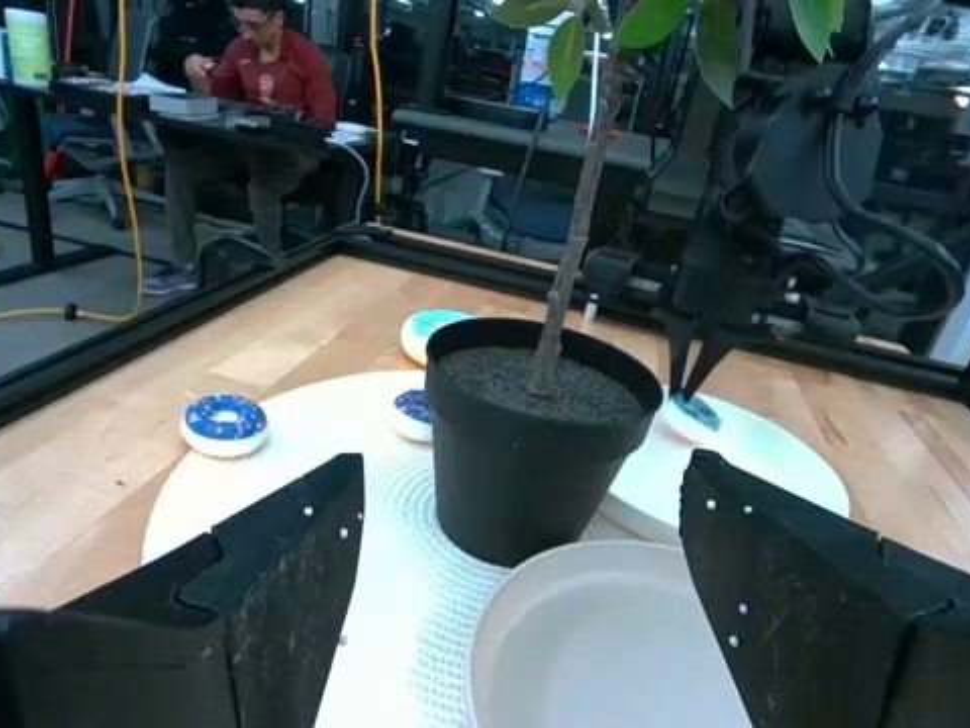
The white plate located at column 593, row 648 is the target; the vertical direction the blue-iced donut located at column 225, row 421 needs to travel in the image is down.
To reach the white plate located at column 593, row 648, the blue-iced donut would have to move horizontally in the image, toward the right.
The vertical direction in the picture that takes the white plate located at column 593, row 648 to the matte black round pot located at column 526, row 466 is up.
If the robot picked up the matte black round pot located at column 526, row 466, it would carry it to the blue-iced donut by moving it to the left in the frame.
